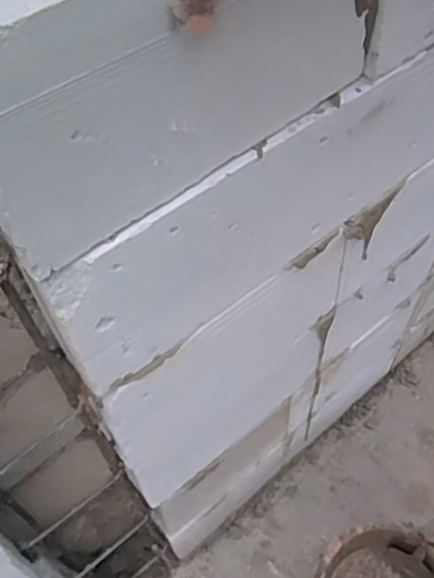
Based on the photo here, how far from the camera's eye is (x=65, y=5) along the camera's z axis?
12.31 inches

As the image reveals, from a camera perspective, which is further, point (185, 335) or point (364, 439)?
point (364, 439)

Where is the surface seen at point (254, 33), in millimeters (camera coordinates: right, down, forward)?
(26, -178, 425)

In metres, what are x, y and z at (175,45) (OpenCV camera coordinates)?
(-0.025, -0.149, 0.377)

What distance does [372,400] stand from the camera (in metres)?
1.499

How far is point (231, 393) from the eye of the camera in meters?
0.909

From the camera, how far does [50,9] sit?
1.018 ft

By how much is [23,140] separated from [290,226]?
13.43 inches

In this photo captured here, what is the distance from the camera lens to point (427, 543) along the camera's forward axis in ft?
3.852

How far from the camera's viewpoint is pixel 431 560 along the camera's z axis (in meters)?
1.168

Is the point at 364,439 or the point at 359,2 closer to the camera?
the point at 359,2

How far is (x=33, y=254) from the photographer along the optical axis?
433 mm

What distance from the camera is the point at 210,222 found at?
1.771 feet

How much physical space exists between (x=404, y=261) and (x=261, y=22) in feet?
2.066

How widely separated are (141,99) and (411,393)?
4.174ft

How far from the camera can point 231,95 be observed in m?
0.457

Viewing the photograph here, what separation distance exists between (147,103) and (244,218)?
188 mm

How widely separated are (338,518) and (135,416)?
0.831 m

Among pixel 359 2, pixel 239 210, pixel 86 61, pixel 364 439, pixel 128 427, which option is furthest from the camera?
pixel 364 439

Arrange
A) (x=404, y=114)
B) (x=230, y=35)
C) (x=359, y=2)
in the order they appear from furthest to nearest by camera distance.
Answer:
(x=404, y=114) > (x=359, y=2) > (x=230, y=35)

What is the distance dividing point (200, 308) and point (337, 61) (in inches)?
10.66

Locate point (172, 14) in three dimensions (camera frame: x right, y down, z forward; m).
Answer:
(-0.026, -0.159, 0.355)
